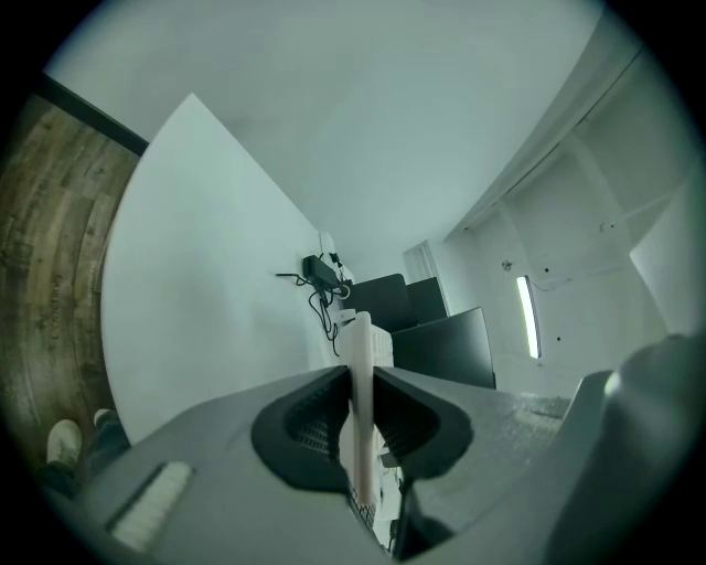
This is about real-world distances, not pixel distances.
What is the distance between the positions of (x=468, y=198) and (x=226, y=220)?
2273 mm

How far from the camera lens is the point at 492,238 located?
8.035 ft

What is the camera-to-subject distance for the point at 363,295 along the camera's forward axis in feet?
1.856

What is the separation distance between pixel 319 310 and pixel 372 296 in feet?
0.721

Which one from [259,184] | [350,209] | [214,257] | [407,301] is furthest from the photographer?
[350,209]

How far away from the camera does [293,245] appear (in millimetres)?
342

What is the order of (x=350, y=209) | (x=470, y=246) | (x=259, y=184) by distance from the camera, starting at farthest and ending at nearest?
(x=470, y=246) > (x=350, y=209) > (x=259, y=184)

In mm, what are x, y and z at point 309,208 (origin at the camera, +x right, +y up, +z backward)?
(-353, 581, -1204)

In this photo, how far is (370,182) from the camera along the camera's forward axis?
1127 mm

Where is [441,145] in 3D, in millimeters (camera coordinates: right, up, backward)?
(596, 949, -874)

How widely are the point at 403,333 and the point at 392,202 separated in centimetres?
137.4

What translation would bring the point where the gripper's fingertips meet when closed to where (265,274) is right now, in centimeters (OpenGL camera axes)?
(-14.0, 6.6, -11.7)

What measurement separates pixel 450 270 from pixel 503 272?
0.955 m

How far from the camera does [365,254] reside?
253.3 cm

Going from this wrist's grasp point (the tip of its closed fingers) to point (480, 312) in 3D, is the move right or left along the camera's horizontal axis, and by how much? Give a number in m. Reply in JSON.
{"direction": "right", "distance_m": 0.344}

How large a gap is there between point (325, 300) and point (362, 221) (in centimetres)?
135.7

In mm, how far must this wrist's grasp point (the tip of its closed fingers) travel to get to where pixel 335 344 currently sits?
364

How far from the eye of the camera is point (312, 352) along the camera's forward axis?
1.016 feet

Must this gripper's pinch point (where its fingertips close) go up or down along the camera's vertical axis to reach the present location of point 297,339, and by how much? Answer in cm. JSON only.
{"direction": "down", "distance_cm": 4.4}

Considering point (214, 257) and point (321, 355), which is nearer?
point (214, 257)

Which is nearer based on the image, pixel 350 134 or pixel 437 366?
pixel 437 366

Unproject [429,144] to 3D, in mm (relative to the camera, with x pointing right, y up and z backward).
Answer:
(496, 925, -863)

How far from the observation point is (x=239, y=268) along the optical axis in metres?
0.179

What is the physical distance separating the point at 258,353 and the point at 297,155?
0.996 meters

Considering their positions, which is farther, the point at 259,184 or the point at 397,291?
the point at 397,291

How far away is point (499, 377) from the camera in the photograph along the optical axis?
2231 mm

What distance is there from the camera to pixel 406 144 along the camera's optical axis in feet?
2.776
